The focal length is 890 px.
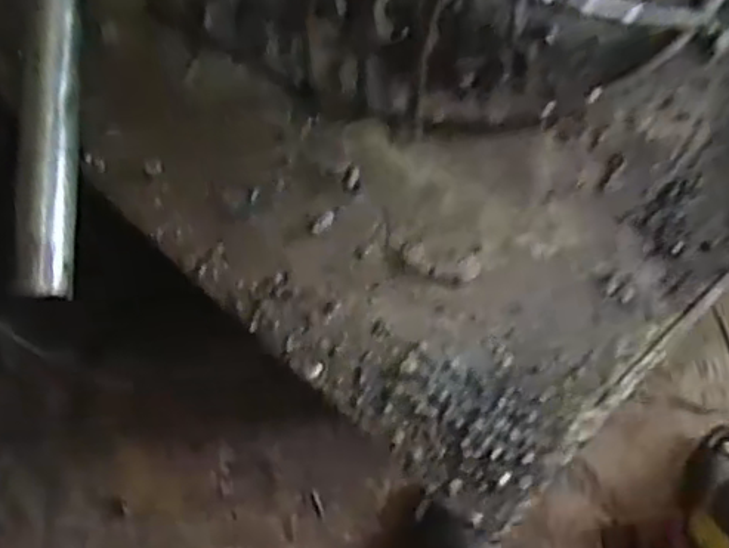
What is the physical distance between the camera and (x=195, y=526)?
1.236 m

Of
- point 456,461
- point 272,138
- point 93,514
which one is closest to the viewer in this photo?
point 456,461

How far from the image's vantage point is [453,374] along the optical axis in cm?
33.5

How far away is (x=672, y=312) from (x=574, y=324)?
3.5cm

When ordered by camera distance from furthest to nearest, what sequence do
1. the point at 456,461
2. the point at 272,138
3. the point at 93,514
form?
the point at 93,514, the point at 272,138, the point at 456,461

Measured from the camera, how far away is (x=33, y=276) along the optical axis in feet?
1.106

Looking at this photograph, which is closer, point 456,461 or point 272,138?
point 456,461

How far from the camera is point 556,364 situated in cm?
33.3

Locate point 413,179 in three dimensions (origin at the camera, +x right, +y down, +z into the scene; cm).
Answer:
(1.9, -3.7, 35.3)

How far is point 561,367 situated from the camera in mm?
332

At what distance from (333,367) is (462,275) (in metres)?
0.061

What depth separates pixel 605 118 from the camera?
35.0 centimetres

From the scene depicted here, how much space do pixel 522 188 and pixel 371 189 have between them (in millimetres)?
58

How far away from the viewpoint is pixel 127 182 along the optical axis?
0.359m

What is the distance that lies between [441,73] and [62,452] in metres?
1.039

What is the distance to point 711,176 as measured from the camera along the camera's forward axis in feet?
1.118

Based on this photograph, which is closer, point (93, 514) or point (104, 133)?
point (104, 133)

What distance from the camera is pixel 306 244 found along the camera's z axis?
35.0 centimetres

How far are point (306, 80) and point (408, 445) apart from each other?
15.1cm

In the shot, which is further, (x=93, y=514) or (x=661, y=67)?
(x=93, y=514)

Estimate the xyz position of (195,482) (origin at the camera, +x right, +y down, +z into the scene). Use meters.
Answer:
(-0.240, 0.297, 1.238)

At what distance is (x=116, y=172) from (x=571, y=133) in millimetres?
182

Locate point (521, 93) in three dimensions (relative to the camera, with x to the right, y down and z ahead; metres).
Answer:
(0.061, -0.070, 0.355)
